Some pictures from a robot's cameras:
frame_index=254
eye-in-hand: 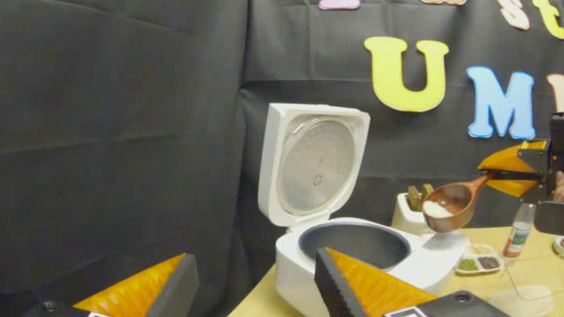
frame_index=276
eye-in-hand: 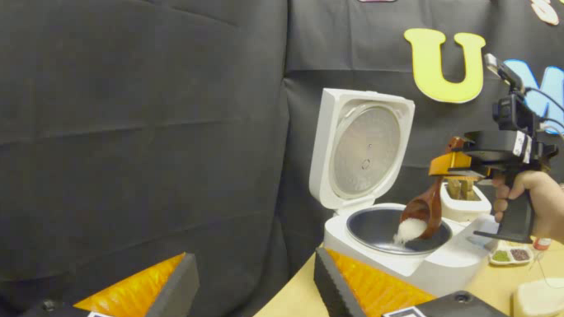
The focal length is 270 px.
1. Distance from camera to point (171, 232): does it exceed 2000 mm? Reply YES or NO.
NO
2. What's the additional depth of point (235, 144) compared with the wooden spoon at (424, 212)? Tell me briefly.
With the wooden spoon at (424, 212) set to zero depth, point (235, 144) sits at 483 mm.
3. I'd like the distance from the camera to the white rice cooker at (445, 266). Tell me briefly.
The white rice cooker at (445, 266) has a depth from the camera of 276 mm.
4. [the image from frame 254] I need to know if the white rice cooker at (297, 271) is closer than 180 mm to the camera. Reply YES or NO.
NO
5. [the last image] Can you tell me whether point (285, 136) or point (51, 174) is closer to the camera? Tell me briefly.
Looking at point (285, 136) and point (51, 174), what sits nearer the lens is point (51, 174).
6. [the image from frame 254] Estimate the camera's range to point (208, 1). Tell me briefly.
The range from the camera to point (208, 1) is 859 mm.
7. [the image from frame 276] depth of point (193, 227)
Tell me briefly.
The depth of point (193, 227) is 826 mm.
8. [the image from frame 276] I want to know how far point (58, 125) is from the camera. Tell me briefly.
Seen from the camera, point (58, 125) lies at a depth of 437 mm.
